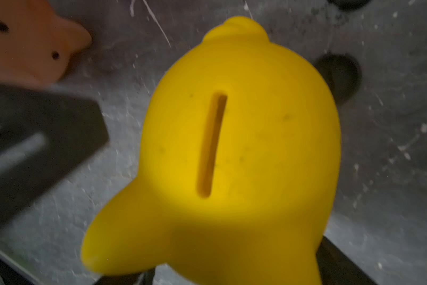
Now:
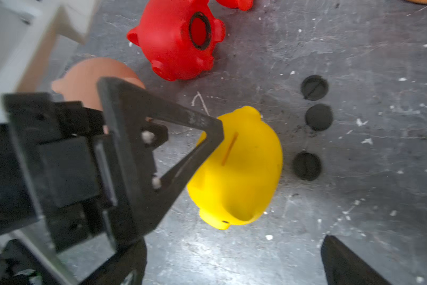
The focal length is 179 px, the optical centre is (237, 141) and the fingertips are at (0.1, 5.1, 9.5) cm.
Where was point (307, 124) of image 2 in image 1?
[330, 2]
